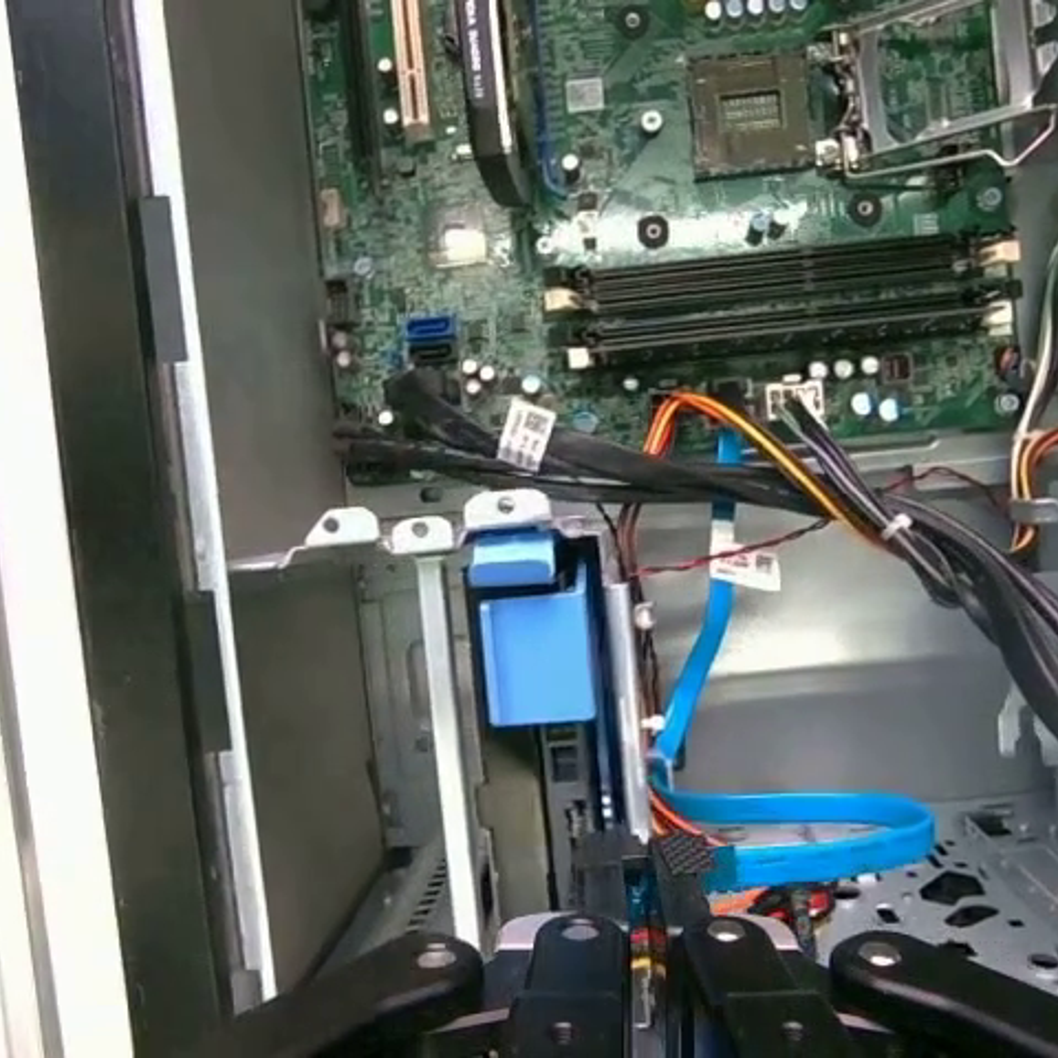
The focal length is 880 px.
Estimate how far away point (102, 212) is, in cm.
16.1
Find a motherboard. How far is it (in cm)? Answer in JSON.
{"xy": [594, 208], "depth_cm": 31.1}
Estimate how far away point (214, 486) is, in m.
0.170
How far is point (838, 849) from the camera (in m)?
0.172
